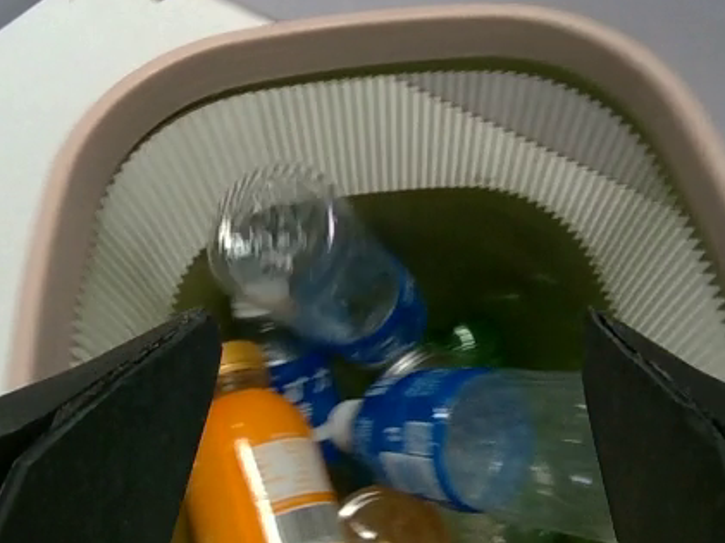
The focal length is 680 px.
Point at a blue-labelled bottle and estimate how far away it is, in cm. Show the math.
Position in the image: (291, 249)
Edges: (222, 201), (424, 324)
Size in the image = √((424 − 222)² + (324 − 201)²) = 237 px
Real size ≈ 12.9 cm
Distance from the camera = focal length × real size ÷ size in the image = 680 × 12.9 ÷ 237 = 37.0 cm
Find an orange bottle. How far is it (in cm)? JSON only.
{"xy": [260, 499], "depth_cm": 28.7}
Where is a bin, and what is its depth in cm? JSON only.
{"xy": [548, 178], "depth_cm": 34.7}
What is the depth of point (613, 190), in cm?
31.4
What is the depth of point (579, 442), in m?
0.281
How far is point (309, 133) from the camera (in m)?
0.332
